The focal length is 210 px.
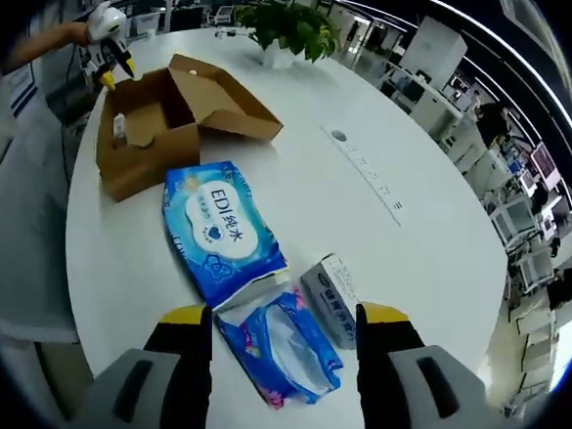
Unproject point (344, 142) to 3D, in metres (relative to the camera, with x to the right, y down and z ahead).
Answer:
(0.137, -0.170, 0.449)

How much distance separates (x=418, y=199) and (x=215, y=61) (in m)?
0.82

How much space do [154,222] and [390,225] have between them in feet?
1.29

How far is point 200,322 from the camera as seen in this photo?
0.272 ft

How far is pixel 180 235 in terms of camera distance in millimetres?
207

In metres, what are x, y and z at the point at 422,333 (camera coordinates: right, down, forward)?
(0.232, 0.201, 0.247)

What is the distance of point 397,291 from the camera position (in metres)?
0.28

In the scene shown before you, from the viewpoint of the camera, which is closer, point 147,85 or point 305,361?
point 305,361

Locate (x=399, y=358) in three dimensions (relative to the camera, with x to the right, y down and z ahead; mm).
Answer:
(41, 52, 52)

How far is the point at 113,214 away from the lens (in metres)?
0.23

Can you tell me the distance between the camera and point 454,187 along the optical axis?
1.721ft

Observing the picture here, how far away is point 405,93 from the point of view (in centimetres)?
322.5

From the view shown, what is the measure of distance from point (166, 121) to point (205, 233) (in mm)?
301

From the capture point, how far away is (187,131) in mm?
238

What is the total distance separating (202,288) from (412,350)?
0.607 feet

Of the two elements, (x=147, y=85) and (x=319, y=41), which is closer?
(x=147, y=85)

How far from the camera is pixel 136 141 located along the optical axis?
306mm

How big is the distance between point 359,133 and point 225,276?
1.571 ft

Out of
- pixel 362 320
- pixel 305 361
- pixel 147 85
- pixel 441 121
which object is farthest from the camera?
pixel 441 121

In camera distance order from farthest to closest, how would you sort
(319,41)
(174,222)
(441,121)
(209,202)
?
(441,121) → (319,41) → (209,202) → (174,222)

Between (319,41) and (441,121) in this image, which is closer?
(319,41)

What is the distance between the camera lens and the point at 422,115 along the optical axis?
215.5cm

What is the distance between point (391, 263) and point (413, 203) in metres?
0.18
